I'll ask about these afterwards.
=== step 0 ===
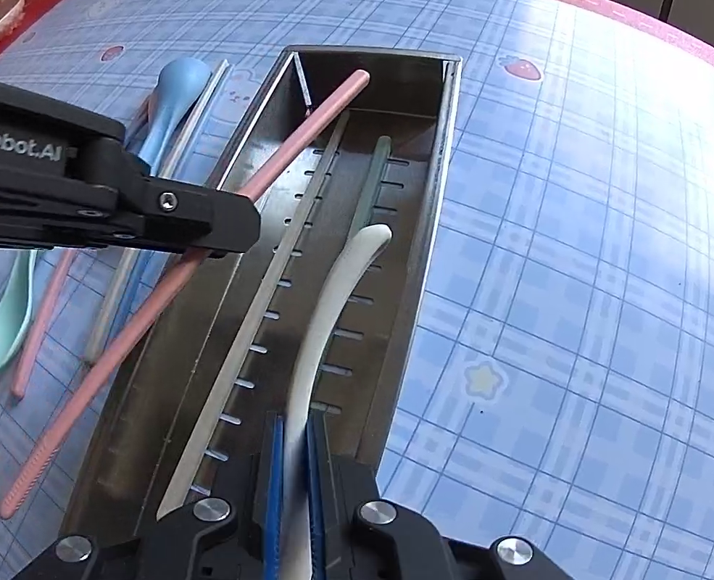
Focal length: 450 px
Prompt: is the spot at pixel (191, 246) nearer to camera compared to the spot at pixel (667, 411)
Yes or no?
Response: yes

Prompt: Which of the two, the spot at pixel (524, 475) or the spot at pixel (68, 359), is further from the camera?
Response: spot at pixel (68, 359)

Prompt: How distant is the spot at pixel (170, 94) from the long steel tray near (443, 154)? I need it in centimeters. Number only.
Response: 18.2

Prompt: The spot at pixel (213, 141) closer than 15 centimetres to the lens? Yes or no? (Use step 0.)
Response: no

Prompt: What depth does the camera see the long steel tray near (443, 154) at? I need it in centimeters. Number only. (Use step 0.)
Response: 17.0

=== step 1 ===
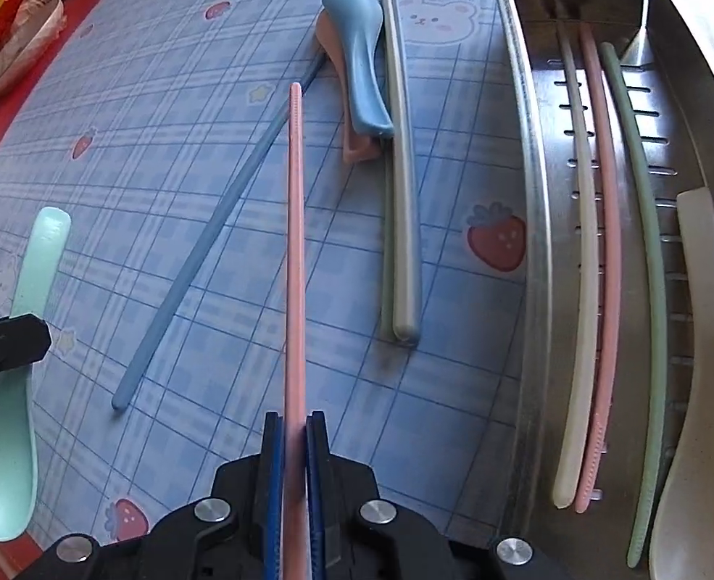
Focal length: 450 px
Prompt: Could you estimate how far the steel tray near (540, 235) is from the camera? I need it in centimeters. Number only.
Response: 12.3

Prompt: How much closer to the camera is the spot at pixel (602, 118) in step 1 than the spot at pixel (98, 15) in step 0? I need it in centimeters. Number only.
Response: 22.9

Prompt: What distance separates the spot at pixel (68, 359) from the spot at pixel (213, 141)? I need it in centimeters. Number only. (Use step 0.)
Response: 15.1

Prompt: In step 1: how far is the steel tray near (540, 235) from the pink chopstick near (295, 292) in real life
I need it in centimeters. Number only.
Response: 7.5

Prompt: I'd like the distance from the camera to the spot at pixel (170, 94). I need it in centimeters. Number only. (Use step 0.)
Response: 24.6

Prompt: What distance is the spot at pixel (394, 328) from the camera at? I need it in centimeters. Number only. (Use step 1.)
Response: 15.5

